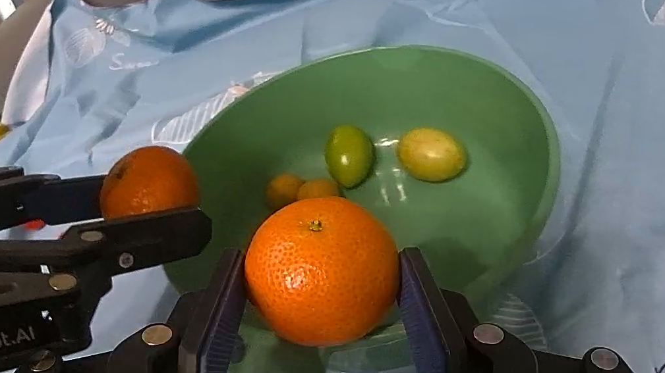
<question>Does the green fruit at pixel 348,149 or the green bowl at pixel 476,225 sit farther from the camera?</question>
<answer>The green fruit</answer>
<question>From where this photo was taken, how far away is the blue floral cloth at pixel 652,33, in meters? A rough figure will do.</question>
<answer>0.32 meters</answer>
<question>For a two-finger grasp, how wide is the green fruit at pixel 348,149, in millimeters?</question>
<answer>38 millimeters</answer>
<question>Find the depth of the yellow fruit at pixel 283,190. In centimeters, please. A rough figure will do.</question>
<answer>27 centimeters</answer>
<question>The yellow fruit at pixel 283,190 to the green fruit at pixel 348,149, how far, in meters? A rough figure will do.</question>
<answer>0.05 meters</answer>
